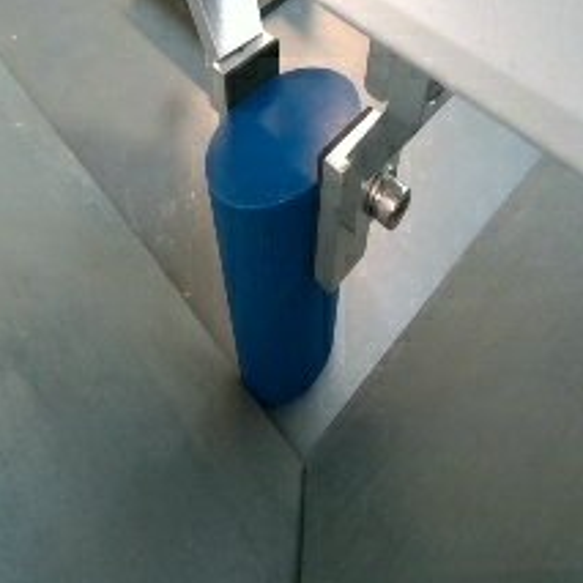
How far away does the spot at column 327, row 94 sit from the point where this was shot?
Answer:
around 13.3 centimetres
How far off is the spot at column 228, row 97 from whoever took this picture?
Answer:
around 13.1 centimetres
Can you tell how far the spot at column 425, row 513 is from the camera?
Answer:
around 12.1 centimetres
